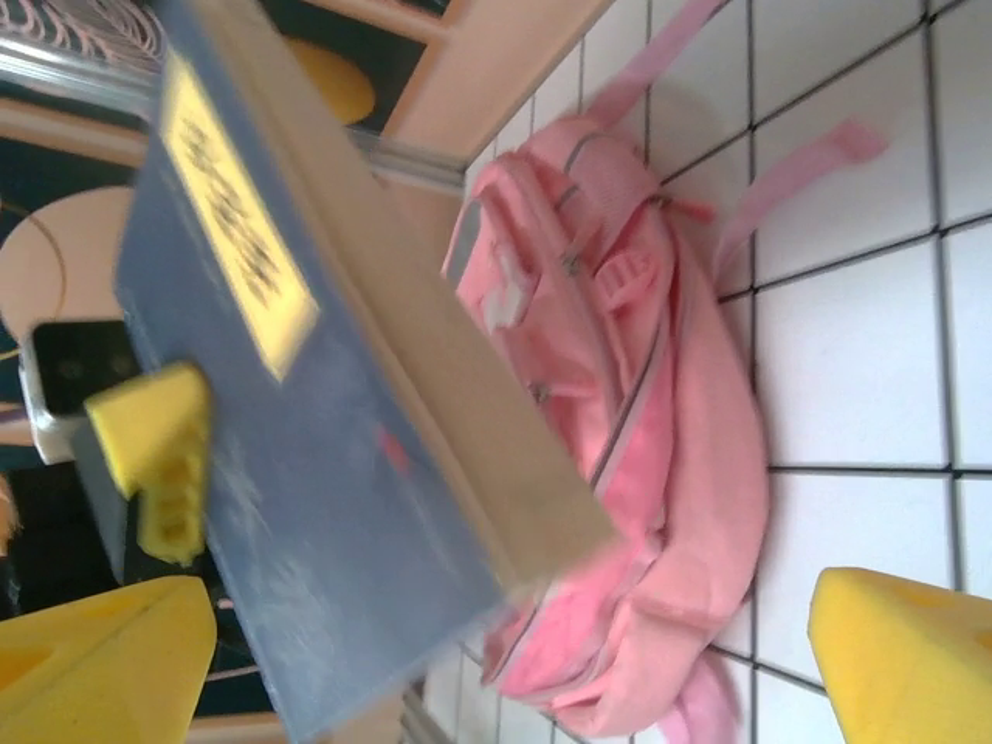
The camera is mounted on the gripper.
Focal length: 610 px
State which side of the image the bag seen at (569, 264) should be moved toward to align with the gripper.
left
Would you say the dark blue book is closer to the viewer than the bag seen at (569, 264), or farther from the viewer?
closer
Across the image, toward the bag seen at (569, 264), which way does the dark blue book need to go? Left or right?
right
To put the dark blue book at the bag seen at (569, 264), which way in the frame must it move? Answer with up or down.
up
